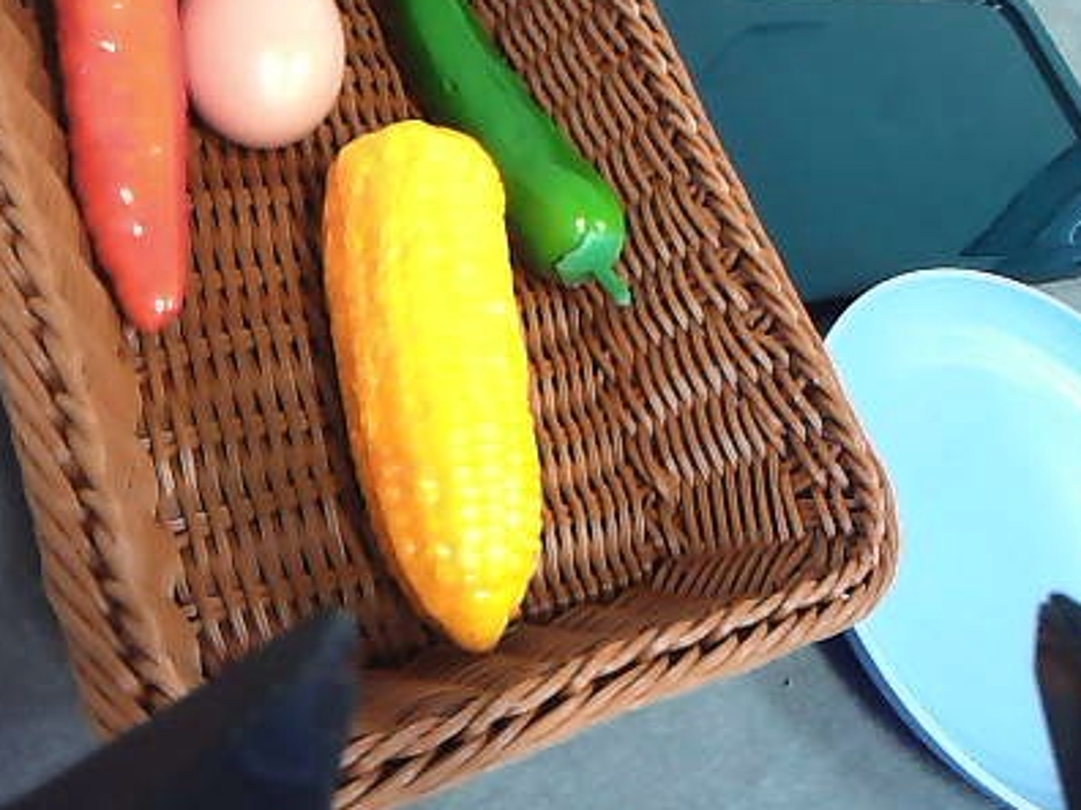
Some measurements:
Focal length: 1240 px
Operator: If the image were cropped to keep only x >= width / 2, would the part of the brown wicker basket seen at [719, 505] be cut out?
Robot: no
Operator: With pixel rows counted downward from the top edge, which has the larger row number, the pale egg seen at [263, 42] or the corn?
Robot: the corn
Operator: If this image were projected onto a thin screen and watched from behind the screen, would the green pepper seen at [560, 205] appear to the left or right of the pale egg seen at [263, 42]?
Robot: left
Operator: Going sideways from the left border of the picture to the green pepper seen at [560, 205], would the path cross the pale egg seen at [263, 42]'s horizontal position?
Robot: yes
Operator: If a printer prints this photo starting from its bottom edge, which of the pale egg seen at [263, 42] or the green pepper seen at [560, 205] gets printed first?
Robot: the green pepper
